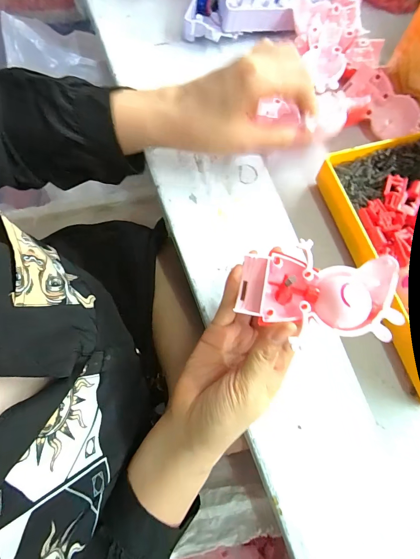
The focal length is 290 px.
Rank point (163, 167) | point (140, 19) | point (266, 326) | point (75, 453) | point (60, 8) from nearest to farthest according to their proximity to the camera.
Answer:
point (266, 326)
point (75, 453)
point (163, 167)
point (140, 19)
point (60, 8)

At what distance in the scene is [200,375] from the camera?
0.749ft

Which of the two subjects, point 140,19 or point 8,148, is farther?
point 140,19

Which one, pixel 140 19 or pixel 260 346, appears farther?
pixel 140 19

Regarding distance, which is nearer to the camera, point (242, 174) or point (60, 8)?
point (242, 174)

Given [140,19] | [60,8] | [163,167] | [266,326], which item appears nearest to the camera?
[266,326]

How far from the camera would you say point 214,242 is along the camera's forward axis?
292 millimetres

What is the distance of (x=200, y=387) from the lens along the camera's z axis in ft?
0.735

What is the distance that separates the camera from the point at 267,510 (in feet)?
1.007

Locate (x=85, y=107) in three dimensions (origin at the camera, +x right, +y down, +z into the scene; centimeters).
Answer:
(-11.4, -15.7, 26.5)

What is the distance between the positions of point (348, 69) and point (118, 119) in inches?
10.83

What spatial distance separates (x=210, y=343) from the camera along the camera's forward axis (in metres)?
0.235

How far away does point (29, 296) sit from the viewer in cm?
22.5

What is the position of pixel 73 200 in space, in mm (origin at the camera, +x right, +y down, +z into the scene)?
(-308, -180, 657)

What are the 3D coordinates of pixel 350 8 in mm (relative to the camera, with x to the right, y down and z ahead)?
(171, -331, 354)

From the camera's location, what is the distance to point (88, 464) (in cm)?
21.9

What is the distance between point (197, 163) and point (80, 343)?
8.47 inches

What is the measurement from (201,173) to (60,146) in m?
0.141

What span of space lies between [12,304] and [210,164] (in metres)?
0.231

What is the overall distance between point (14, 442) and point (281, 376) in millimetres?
176

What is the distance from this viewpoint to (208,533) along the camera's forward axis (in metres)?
0.306

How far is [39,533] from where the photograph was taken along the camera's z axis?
0.173m

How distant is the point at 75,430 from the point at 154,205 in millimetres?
557
